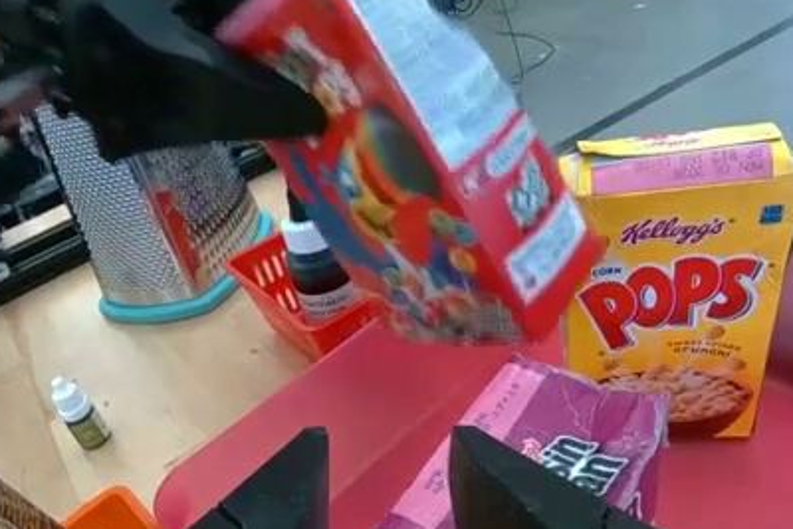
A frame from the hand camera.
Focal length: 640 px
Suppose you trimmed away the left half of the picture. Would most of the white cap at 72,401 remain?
No
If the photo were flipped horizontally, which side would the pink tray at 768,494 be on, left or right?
Left
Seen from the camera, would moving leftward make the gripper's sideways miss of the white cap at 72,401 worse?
No
